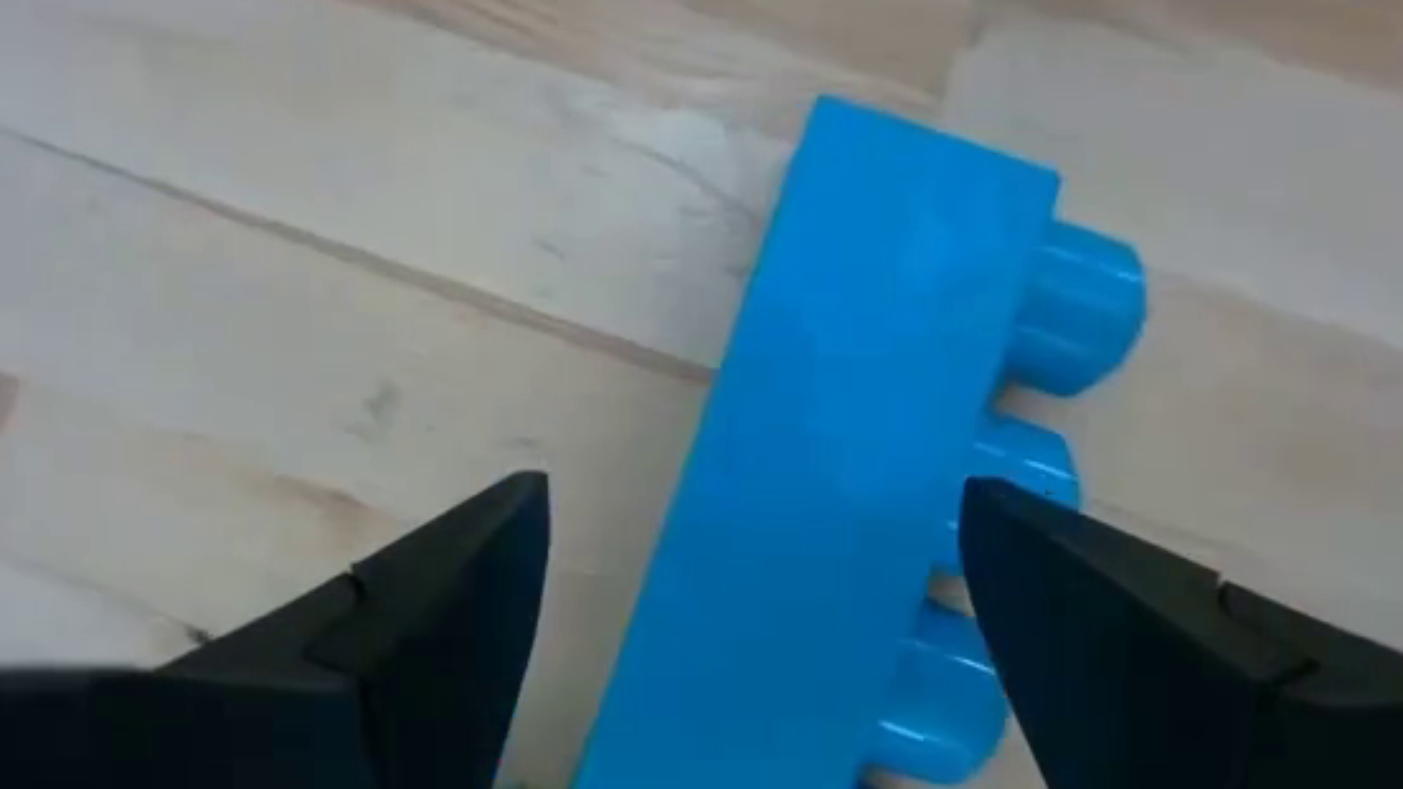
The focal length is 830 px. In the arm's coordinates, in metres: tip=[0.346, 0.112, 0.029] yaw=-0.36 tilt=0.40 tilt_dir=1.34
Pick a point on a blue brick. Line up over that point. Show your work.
Blue brick: at (846, 478)
Going straight down, the gripper lands at: (757, 501)
Error right in the picture ≈ 0.013 m
Error up in the picture ≈ 0.004 m
Picture right, in the arm's axes = (cos(yaw), sin(yaw)) = (cos(-0.36), sin(-0.36)) = (0.936, -0.352)
Picture up, in the arm's axes = (-sin(yaw), cos(yaw)) = (0.352, 0.936)
Move = error right × picture right + error up × picture up = 0.013 × (0.936, -0.352) + 0.004 × (0.352, 0.936) = (0.014, -0.001) m
New position = tip + move = (0.346, 0.112) + (0.014, -0.001) = (0.360, 0.111) m
Length of the move = √(0.014² + (-0.001)²) = 0.014 m
Lined up already (within 0.02 m)? 0.014 < 0.02, so yes
